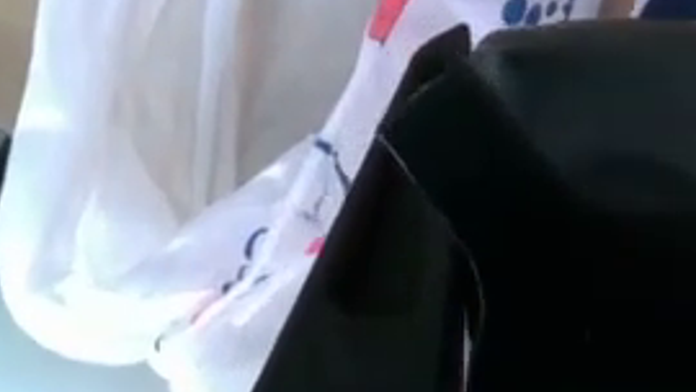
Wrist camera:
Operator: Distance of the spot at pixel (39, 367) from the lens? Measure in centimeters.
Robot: 192.6 cm
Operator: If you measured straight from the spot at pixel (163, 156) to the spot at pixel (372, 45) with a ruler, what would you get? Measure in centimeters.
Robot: 19.4 cm
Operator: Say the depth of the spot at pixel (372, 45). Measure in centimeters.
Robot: 21.7 cm
